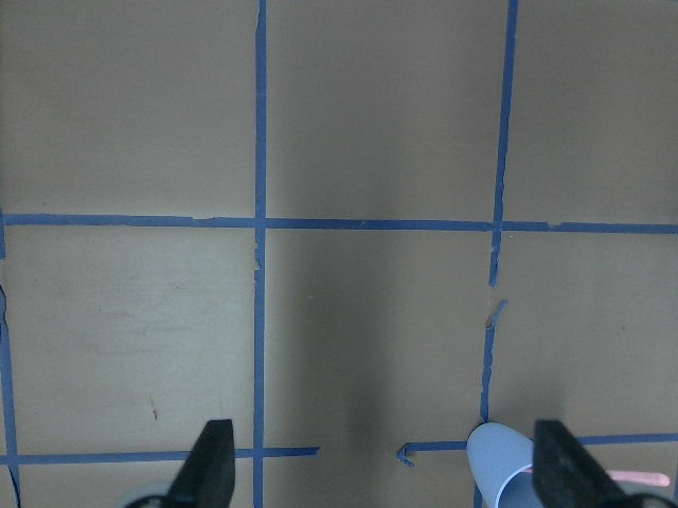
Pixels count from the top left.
Prompt: Please tell me the depth of the surface at (190, 388) as seen from the camera.
[1] 105.2 centimetres [2] 49.4 centimetres
Response: 2

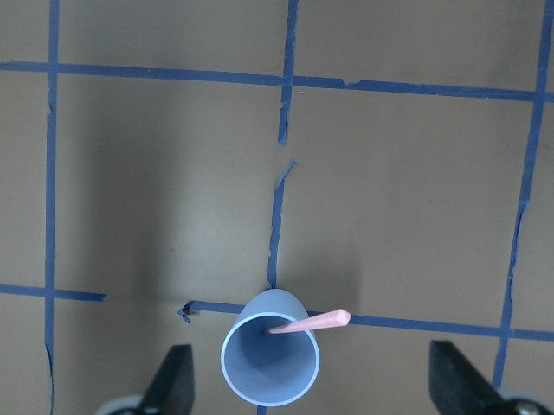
Prompt: Please tell me the depth of the surface at (193, 165) as seen from the camera.
[1] 41.3 centimetres [2] 21.2 centimetres [3] 156.1 centimetres [4] 80.3 centimetres
Response: 1

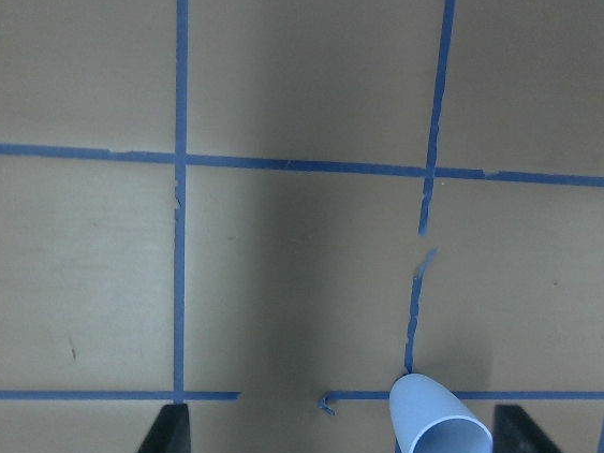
Prompt: Please tell me the depth of the surface at (254, 70) as seen from the camera.
[1] 47.4 centimetres [2] 66.7 centimetres
Response: 1

